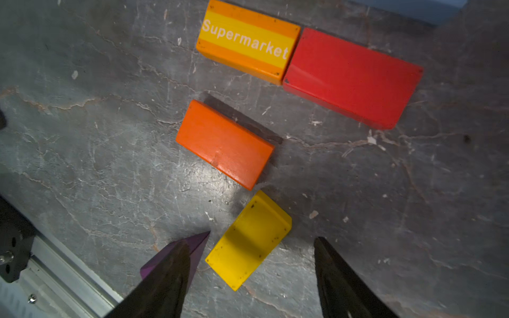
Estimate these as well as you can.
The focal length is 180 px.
How much lateral travel brings the tool tip in line with the plain orange block?
Left: 17 mm.
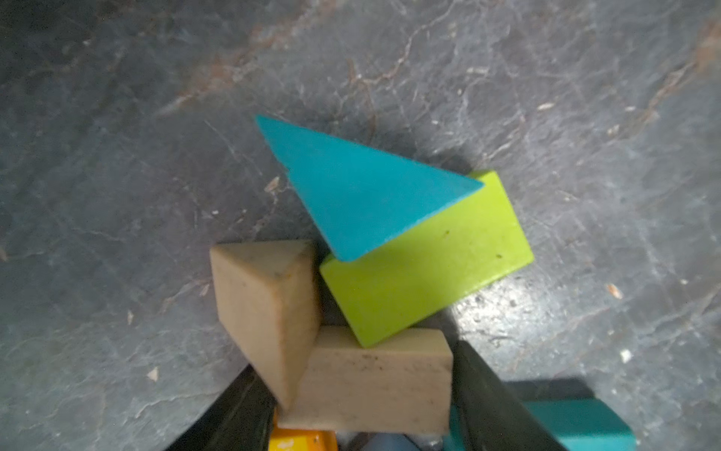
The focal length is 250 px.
How much lateral travel brings the tool tip in line with the green bar at <429, 269>?
Right: 20 mm.
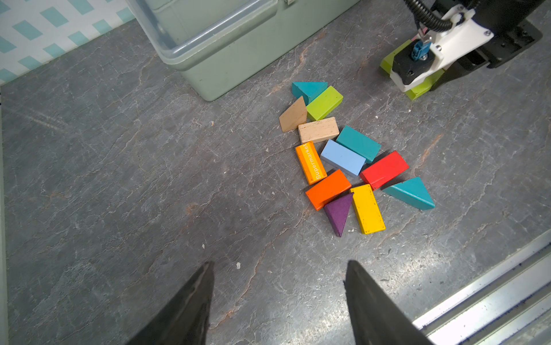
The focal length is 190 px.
How much lateral travel brings the tool tip in line with the loose building blocks at <343, 158>?
a: left: 97 mm b: right: 97 mm
b
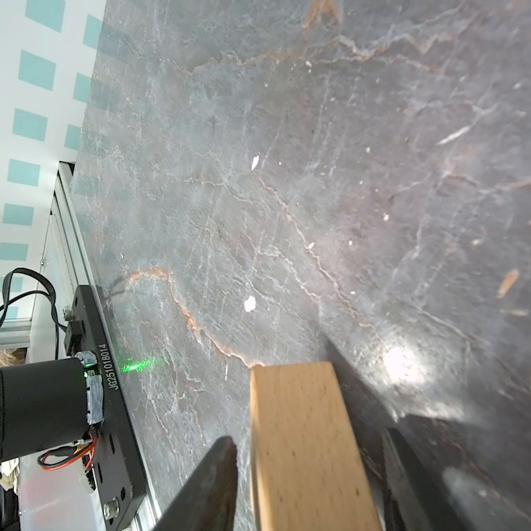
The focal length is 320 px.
How much lateral travel brings the tool tip in line with the plain tan block at <313, 464>?
Right: 1 mm.
